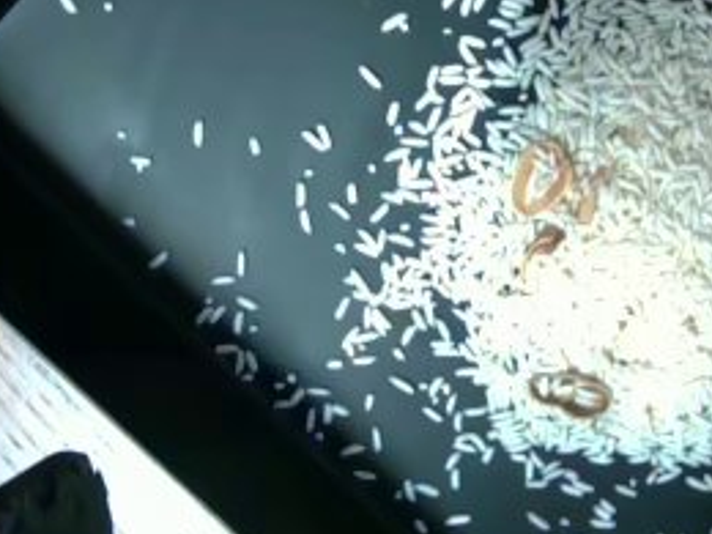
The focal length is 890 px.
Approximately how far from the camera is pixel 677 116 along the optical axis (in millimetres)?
213

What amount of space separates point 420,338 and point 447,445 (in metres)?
0.031

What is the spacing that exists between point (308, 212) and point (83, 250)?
0.059 metres

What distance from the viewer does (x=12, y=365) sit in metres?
0.253

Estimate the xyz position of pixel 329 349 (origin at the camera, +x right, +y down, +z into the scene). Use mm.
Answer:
(-6, 21, 239)

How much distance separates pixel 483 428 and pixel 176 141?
0.360ft

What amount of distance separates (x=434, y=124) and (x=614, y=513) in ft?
0.382

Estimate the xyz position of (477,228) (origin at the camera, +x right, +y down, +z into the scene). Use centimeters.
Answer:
(3.1, -1.0, 22.5)

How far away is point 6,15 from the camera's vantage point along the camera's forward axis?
227 millimetres

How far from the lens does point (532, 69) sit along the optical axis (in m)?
0.214

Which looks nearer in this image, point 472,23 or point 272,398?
point 472,23

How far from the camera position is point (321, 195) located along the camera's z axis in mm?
229

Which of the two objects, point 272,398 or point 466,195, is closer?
point 466,195

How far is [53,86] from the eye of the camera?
230mm

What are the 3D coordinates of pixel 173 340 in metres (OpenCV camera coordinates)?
(-0.047, 0.019, 0.241)

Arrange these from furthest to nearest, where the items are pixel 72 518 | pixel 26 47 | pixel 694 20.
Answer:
pixel 26 47, pixel 694 20, pixel 72 518

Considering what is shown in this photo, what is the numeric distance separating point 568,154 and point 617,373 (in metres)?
0.059

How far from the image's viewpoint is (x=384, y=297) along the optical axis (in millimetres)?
234

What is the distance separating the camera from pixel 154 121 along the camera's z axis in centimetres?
22.9

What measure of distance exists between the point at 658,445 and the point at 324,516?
0.090 m

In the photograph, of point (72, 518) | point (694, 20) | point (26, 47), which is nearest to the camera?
point (72, 518)

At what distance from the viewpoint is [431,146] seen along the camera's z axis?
222 millimetres

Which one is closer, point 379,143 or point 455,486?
point 379,143
